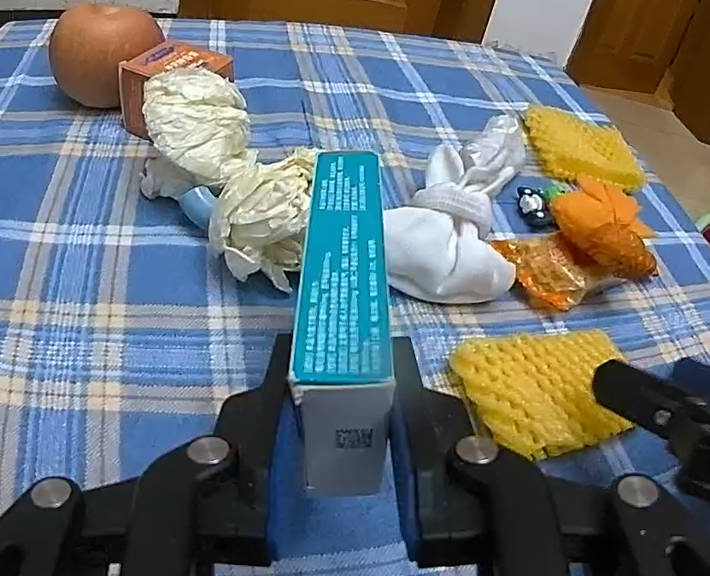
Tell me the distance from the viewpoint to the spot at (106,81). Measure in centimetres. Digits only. 26.1
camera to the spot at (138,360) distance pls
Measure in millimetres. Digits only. 187
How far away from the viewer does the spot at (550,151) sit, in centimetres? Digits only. 32.6
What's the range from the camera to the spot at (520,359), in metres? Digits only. 0.206
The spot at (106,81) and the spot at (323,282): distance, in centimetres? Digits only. 23.4
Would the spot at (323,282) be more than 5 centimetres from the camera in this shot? Yes.
